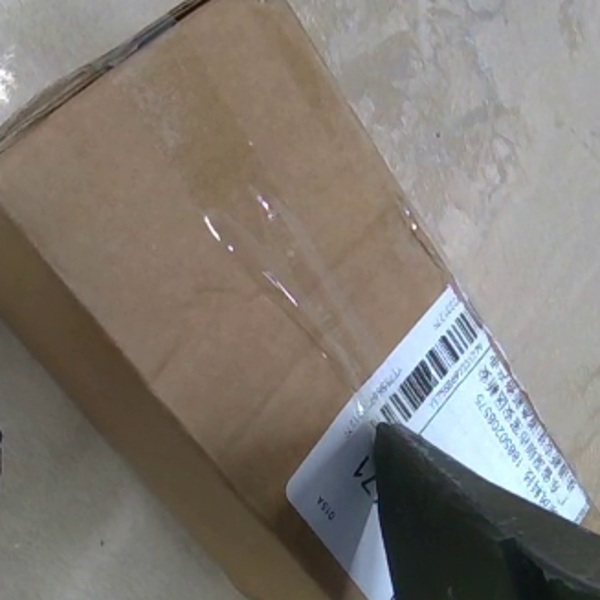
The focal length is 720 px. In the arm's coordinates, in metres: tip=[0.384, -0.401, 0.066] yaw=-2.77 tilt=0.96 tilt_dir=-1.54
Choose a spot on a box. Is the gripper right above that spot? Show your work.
Box: at (188, 226)
Going straight down, the gripper lands at: (183, 437)
Gap right in the picture ≈ -0.008 m
Gap up in the picture ≈ 0.041 m
Picture right, in the arm's axes = (cos(yaw), sin(yaw)) = (cos(-2.77), sin(-2.77)) = (-0.932, -0.363)
Picture up, in the arm's axes = (-sin(yaw), cos(yaw)) = (0.363, -0.932)
Move = gap right × picture right + gap up × picture up = -0.008 × (-0.932, -0.363) + 0.041 × (0.363, -0.932) = (0.022, -0.035) m
New position = tip + move = (0.384, -0.401) + (0.022, -0.035) = (0.406, -0.436) m
Length of the move = √(0.022² + (-0.035)²) = 0.041 m
Lined up (within 0.02 m)? 0.041 ≥ 0.02, so no
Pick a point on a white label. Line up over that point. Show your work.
White label: at (444, 386)
Going straight down, the gripper lands at: (183, 437)
Gap right in the picture ≈ 0.057 m
Gap up in the picture ≈ 0.010 m
Picture right, in the arm's axes = (cos(yaw), sin(yaw)) = (cos(-2.77), sin(-2.77)) = (-0.932, -0.363)
Picture up, in the arm's axes = (-sin(yaw), cos(yaw)) = (0.363, -0.932)
Move = gap right × picture right + gap up × picture up = 0.057 × (-0.932, -0.363) + 0.010 × (0.363, -0.932) = (-0.049, -0.030) m
New position = tip + move = (0.384, -0.401) + (-0.049, -0.030) = (0.335, -0.431) m
Length of the move = √((-0.049)² + (-0.030)²) = 0.057 m
Already lined up (within 0.02 m)? 0.057 ≥ 0.02, so no
